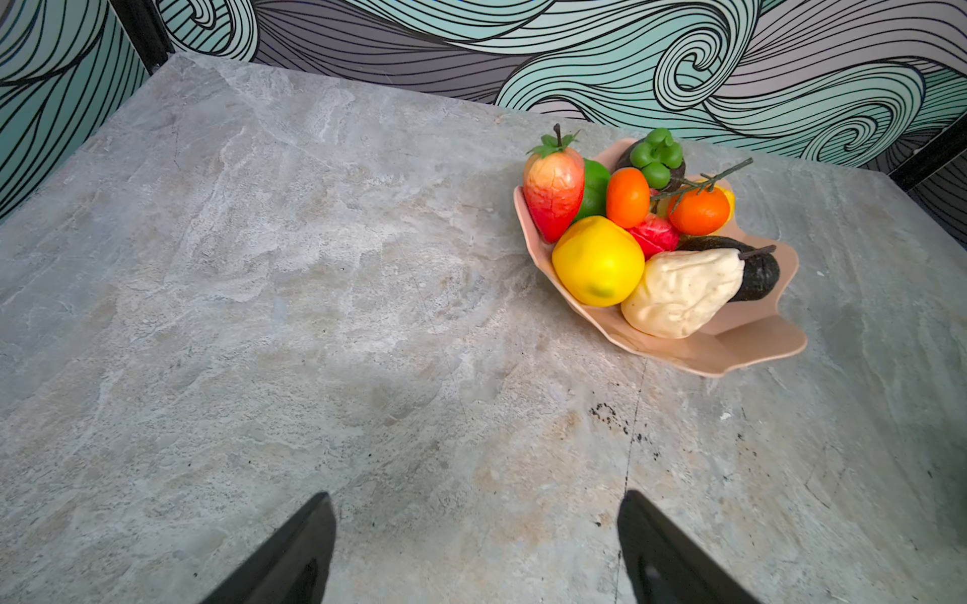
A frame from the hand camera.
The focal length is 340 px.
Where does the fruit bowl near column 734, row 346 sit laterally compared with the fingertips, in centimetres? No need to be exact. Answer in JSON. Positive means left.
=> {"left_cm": -21}
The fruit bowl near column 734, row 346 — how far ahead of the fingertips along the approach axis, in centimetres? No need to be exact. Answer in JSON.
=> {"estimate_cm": 17}
